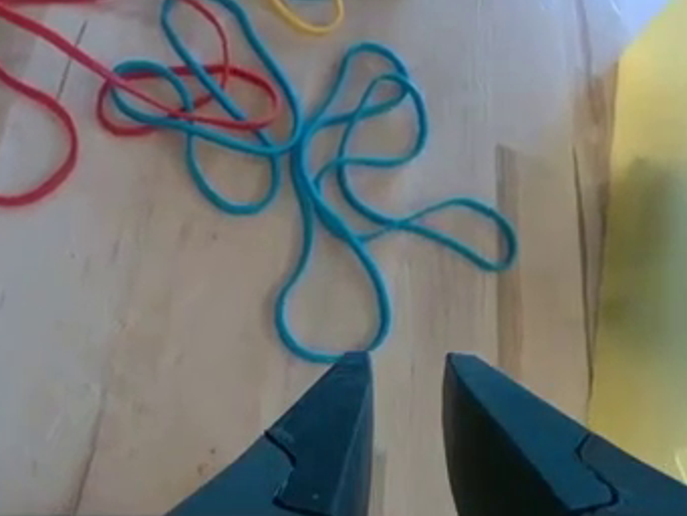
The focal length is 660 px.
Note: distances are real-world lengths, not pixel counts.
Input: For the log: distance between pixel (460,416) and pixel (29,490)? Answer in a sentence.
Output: Pixel (29,490) lies at a distance from pixel (460,416) of about 0.126 meters.
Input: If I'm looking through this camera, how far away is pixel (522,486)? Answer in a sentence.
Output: The distance from the camera to pixel (522,486) is 0.072 meters.
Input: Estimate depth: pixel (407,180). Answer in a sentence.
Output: Pixel (407,180) is at a depth of 0.254 meters.
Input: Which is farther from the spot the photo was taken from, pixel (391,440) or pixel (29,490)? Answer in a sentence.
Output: For pixel (391,440) versus pixel (29,490), the deeper object is pixel (391,440).
